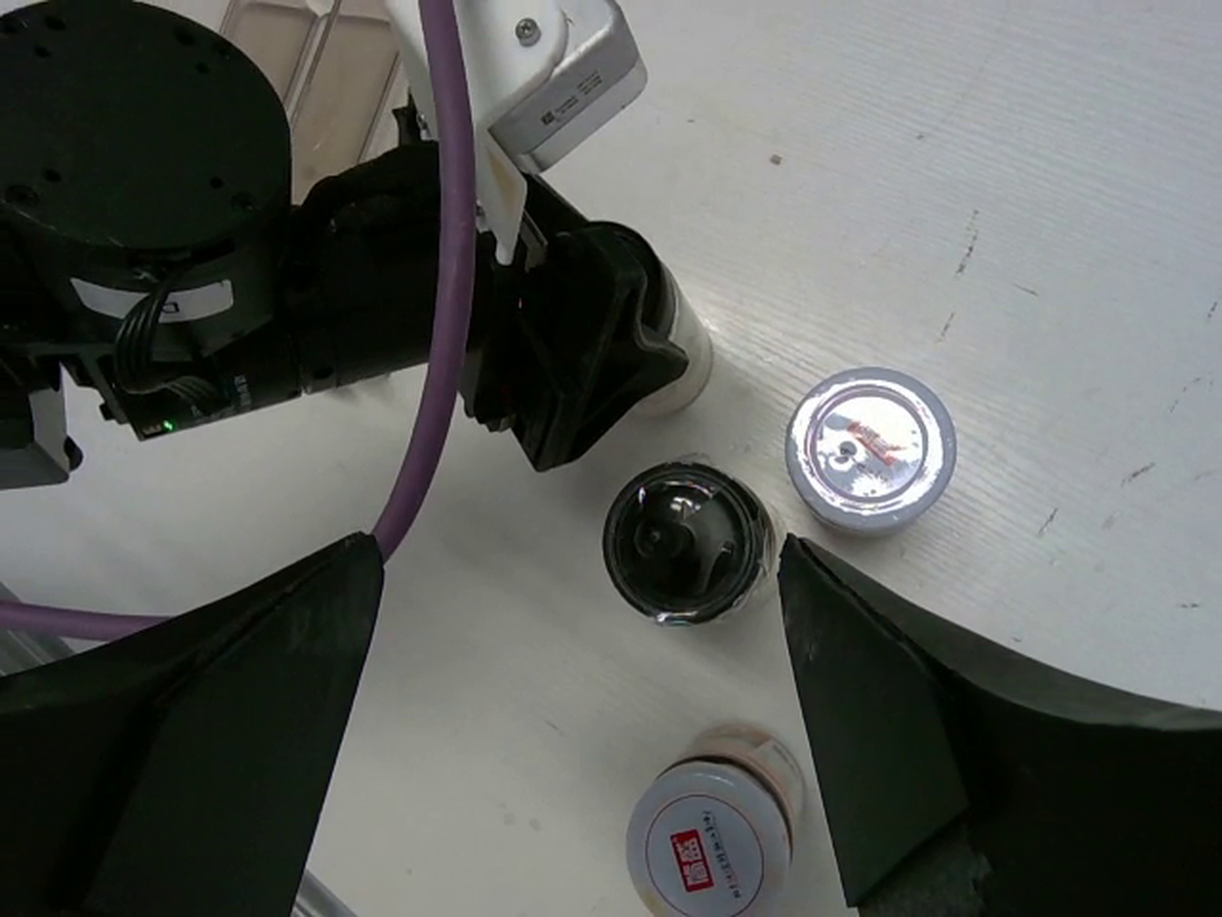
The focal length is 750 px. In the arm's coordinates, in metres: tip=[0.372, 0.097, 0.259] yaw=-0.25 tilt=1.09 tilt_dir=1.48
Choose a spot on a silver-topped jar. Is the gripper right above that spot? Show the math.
Silver-topped jar: at (871, 434)
Going straight down, the gripper lands at: (702, 578)
Error right in the image: about 0.062 m
Error up in the image: about 0.053 m
Image right, in the arm's axes = (cos(yaw), sin(yaw)) = (cos(-0.25), sin(-0.25)) = (0.969, -0.247)
Image up, in the arm's axes = (-sin(yaw), cos(yaw)) = (0.247, 0.969)
Move = error right * image right + error up * image up = 0.062 * (0.969, -0.247) + 0.053 * (0.247, 0.969) = (0.073, 0.036) m
Target = tip + move = (0.372, 0.097) + (0.073, 0.036) = (0.445, 0.133) m
Distance to move = sqrt(0.073^2 + 0.036^2) = 0.081 m
Lined up (within 0.02 m)? 0.081 >= 0.02, so no
